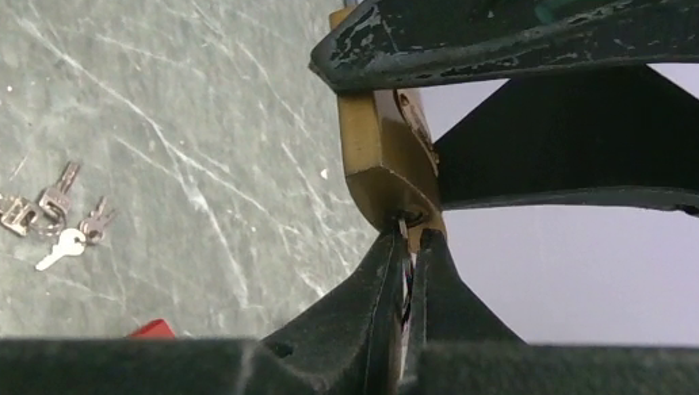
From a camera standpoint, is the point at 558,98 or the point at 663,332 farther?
the point at 663,332

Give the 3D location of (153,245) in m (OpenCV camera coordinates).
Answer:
(-0.132, 0.032, 0.429)

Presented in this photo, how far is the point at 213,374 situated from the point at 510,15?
0.097m

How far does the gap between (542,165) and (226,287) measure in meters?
0.358

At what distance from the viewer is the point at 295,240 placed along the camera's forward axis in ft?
1.854

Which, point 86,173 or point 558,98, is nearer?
point 558,98

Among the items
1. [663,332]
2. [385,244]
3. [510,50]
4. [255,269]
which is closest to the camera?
[510,50]

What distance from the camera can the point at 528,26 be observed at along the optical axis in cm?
10.8

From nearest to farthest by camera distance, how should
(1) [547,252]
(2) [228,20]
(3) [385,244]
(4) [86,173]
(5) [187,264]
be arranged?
(3) [385,244] < (4) [86,173] < (5) [187,264] < (2) [228,20] < (1) [547,252]

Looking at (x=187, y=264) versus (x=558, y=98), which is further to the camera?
(x=187, y=264)

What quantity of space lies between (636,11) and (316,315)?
0.072 m

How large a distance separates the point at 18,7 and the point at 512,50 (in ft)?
1.225

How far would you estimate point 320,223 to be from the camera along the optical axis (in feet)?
1.980

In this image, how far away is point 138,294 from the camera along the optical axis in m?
0.409

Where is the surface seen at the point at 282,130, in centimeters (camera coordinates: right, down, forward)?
(-6.3, -6.6, 58.6)

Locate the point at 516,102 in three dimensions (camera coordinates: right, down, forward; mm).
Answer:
(50, -29, 170)

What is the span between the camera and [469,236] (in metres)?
0.820

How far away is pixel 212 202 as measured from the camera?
48.6 centimetres

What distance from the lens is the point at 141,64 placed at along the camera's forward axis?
457mm

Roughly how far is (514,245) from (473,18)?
2.308 feet

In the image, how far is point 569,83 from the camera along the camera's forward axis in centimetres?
16.6

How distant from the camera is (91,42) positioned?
0.425 metres
